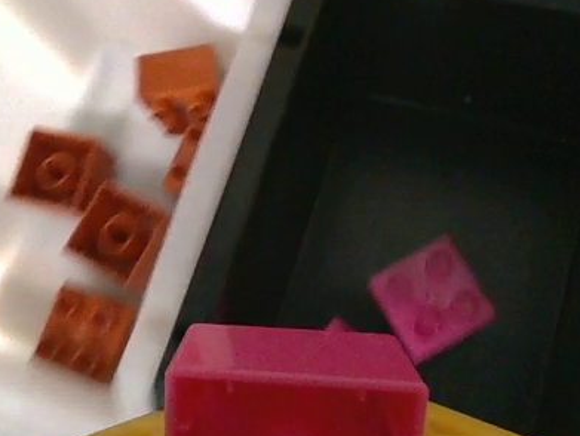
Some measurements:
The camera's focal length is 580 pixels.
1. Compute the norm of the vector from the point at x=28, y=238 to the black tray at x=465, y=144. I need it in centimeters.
18.7 centimetres
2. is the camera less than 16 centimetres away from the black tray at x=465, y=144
nope
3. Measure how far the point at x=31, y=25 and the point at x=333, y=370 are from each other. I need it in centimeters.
21.1 centimetres
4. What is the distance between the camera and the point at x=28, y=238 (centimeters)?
24.9 centimetres
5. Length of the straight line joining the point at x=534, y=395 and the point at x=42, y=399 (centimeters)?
16.7 centimetres
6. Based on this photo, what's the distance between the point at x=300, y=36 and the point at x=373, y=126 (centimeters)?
7.6 centimetres
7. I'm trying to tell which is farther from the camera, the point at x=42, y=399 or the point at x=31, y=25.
the point at x=31, y=25
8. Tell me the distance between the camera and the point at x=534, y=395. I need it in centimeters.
20.3 centimetres
